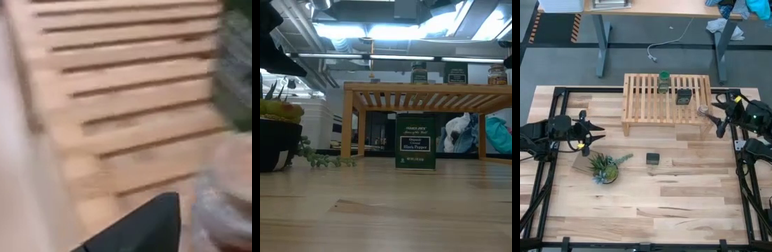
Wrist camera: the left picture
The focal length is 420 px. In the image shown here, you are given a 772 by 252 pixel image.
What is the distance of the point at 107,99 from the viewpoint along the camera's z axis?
24.1 cm

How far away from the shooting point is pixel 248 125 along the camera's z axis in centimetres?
20.0

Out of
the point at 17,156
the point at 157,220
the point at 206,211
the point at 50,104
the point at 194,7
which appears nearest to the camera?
the point at 157,220

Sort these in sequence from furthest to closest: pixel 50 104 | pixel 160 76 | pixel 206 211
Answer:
pixel 160 76 > pixel 50 104 > pixel 206 211

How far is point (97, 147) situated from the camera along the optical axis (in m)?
0.209

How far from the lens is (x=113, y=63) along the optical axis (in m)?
0.273

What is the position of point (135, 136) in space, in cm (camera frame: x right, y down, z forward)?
(0.6, 0.6, 21.5)

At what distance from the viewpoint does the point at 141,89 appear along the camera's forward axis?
0.836 ft

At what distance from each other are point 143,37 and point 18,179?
19.9cm

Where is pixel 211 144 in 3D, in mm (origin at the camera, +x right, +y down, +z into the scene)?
(43, 9, 210)

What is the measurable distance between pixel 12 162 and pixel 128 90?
22.6 cm

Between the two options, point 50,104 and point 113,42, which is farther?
point 113,42

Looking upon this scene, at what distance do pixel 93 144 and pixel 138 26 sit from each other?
0.141m

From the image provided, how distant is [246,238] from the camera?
0.363ft

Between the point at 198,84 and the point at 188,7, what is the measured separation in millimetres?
120

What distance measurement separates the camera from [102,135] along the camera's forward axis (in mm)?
216

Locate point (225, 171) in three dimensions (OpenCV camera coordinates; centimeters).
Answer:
(2.8, 1.3, 11.8)

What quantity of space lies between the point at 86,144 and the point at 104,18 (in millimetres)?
143

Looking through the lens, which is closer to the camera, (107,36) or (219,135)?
(219,135)

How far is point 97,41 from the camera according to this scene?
293mm

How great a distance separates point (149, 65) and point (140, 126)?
70 millimetres

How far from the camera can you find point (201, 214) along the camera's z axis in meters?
0.124

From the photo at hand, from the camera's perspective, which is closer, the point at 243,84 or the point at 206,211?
the point at 206,211
